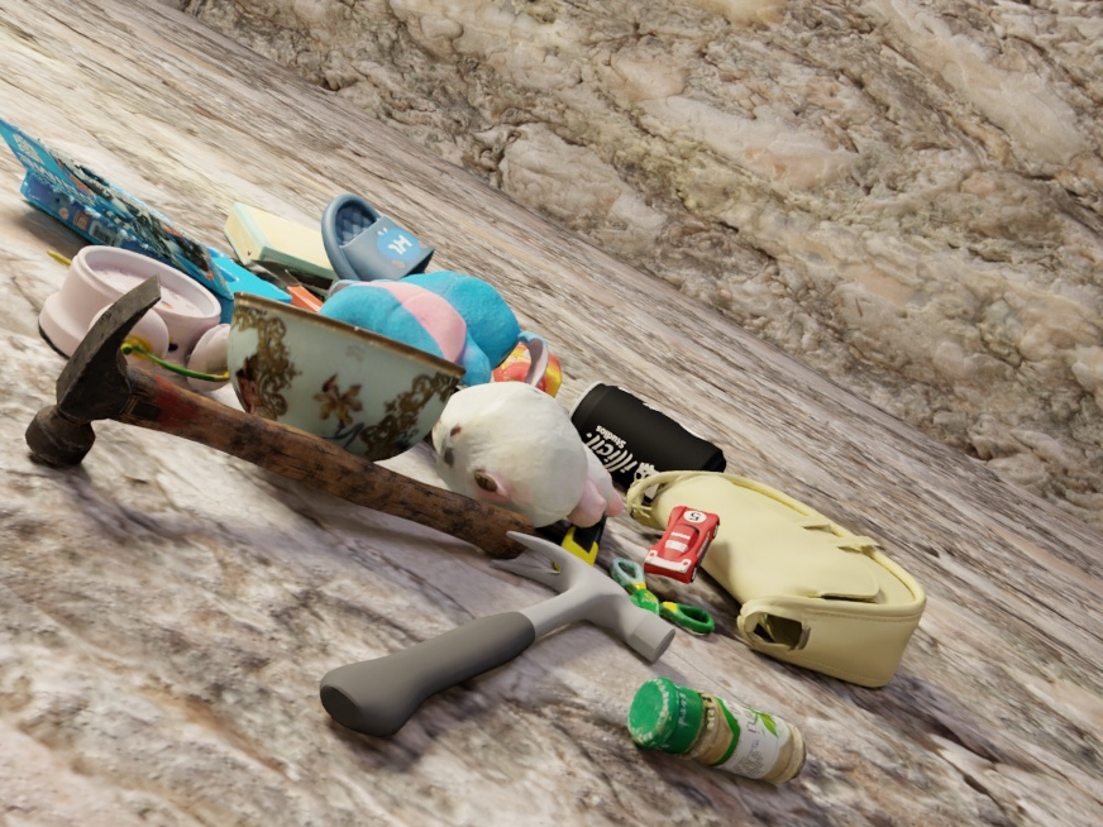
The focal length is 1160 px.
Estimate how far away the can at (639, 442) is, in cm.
111.4
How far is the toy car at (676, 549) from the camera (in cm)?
91.1
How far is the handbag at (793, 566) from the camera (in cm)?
97.9
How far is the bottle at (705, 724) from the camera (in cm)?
67.7
